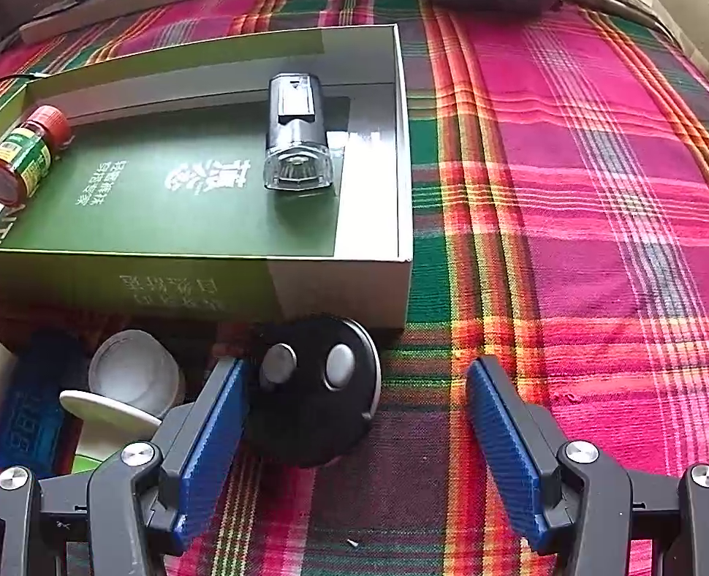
Q1. What's the camera's distance to the spot at pixel (341, 357) (centimeters)?
A1. 10.9

Q2. how far between the spot at pixel (697, 310) and the spot at pixel (294, 334)
Measure in centimeters.
A2. 14.5

Q3. What depth would a depth sensor at the camera report for the spot at pixel (122, 74) (centimeters)?
A3. 21.4

Q4. Camera distance of the spot at pixel (697, 310) (centimeters)?
A4. 13.3

Q5. How far apart are the spot at pixel (122, 74) and the spot at pixel (663, 119) in real space, point to point (centimeters)?
A5. 31.7

Q6. Am I right that the spot at pixel (156, 564) is closer to the camera than the spot at pixel (294, 334), or not? (Y/N)
A6. Y

Q7. How far is the spot at pixel (34, 370) from where the picture was taken (centimeters)?
A7. 12.4

